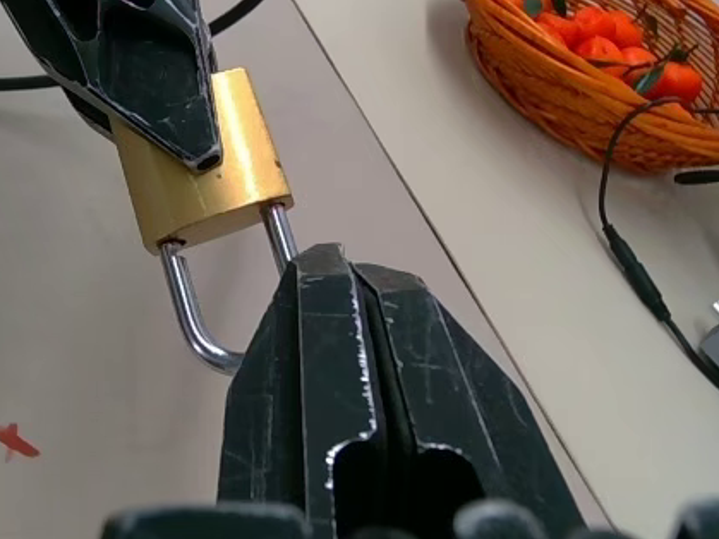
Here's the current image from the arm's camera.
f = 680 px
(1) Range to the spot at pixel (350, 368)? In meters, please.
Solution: That's 0.066 m.
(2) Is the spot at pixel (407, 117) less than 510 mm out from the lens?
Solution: yep
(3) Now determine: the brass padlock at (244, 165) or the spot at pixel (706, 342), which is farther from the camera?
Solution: The spot at pixel (706, 342), I'd say.
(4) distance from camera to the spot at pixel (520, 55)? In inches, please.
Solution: 16.4 in, roughly.
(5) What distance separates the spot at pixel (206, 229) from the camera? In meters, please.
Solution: The camera is 0.112 m from the spot at pixel (206, 229).
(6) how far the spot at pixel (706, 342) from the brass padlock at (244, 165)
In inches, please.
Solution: That's roughly 14.0 in.
